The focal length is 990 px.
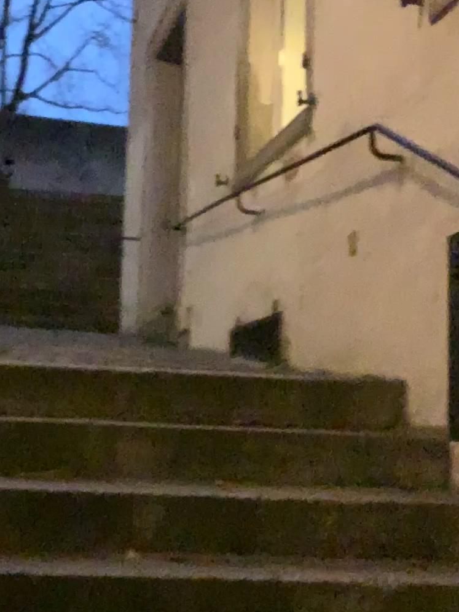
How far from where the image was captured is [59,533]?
93.2 inches

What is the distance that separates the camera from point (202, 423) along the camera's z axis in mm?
2982

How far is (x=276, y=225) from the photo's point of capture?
465 cm

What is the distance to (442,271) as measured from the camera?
3046 millimetres

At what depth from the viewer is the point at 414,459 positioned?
115 inches

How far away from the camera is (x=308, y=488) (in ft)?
8.71

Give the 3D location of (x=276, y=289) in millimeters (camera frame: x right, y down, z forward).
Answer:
(212, -72, 4595)

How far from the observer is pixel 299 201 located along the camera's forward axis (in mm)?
4354

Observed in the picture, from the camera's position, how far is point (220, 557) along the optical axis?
2.36 metres

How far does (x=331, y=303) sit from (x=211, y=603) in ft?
6.03

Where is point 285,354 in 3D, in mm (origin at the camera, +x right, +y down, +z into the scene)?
(241, 210, 4312)

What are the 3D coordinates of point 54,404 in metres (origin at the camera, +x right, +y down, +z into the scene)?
(-0.53, 0.30, 2.99)

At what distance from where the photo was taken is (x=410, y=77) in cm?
341
